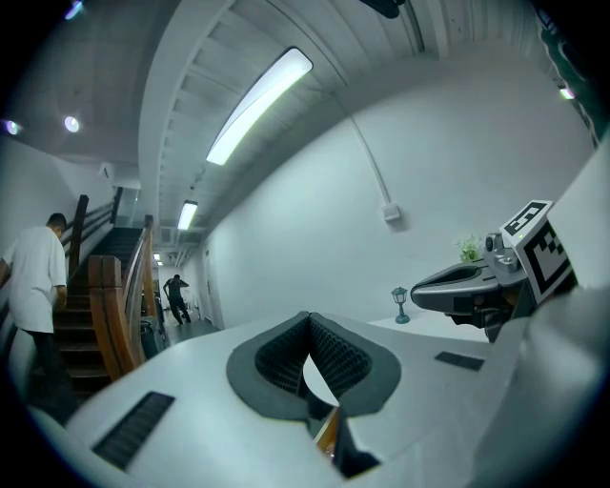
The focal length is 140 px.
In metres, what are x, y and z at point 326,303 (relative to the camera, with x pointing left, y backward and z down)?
(-0.136, -1.015, 0.458)

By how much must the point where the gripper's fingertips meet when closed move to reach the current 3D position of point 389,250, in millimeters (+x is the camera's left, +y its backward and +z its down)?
(-459, -656, -5)

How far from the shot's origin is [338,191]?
97.2cm

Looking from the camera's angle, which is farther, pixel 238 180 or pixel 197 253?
pixel 197 253

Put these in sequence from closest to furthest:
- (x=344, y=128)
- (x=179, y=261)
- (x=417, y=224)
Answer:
(x=417, y=224)
(x=344, y=128)
(x=179, y=261)

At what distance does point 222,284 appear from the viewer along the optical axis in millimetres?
2306

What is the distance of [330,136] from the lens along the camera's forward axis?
1.011 metres

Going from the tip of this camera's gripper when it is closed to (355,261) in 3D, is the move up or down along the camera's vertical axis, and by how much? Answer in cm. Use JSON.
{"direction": "down", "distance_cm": 7.4}

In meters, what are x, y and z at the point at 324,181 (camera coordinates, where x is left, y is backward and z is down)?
(-0.125, -1.045, -0.458)

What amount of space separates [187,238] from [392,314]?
14.336 feet

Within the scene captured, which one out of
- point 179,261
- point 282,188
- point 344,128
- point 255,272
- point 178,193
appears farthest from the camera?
point 179,261

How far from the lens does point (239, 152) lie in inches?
58.27

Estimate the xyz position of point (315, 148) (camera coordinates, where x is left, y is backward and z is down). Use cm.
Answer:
(-6.7, -109.8, -79.5)

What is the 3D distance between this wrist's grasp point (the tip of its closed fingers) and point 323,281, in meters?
0.964

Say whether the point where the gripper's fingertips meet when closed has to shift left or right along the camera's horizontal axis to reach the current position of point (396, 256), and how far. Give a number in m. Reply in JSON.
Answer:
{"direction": "right", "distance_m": 0.489}

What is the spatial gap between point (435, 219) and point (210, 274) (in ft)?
12.069

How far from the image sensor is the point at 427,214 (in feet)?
2.087

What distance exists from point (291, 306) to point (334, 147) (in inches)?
54.61

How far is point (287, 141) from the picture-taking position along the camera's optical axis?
1.329m

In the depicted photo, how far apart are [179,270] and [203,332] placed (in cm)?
307.3

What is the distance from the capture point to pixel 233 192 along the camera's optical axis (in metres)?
2.053

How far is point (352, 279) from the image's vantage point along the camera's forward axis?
2.962 feet

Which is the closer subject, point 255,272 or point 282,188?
point 282,188

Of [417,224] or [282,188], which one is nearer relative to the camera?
[417,224]

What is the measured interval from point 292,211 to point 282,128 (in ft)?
3.156

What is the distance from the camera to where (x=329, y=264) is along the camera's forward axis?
1.010 meters

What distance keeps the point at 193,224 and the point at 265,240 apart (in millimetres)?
2554
